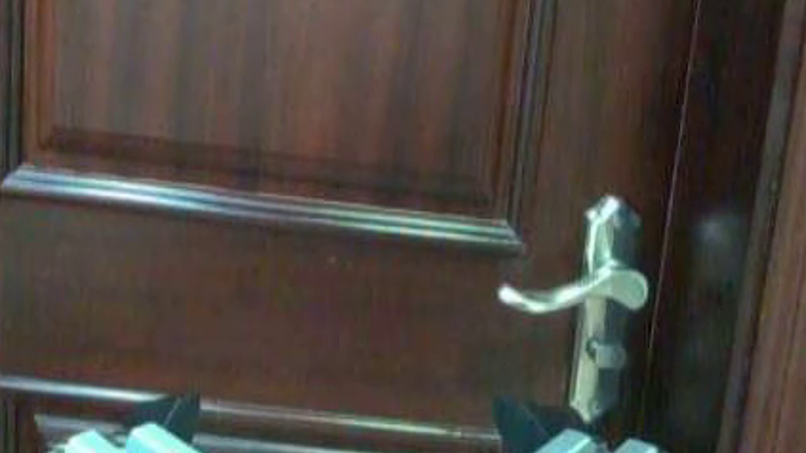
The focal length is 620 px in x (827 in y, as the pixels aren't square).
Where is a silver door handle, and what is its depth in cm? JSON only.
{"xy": [616, 282], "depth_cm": 48.9}
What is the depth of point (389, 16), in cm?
51.0
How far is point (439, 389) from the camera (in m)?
0.542
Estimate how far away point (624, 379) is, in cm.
53.5
